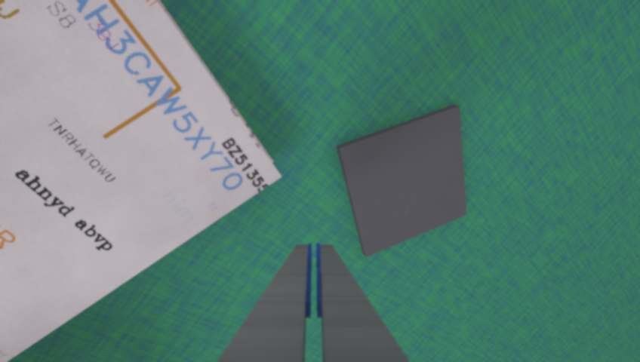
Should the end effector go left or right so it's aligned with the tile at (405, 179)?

Right

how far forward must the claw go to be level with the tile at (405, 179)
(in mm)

53 mm

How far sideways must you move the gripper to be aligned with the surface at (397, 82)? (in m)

Right 0.04 m

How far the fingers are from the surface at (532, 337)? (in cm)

27 cm

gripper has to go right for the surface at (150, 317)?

No

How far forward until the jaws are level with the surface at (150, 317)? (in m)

0.02 m

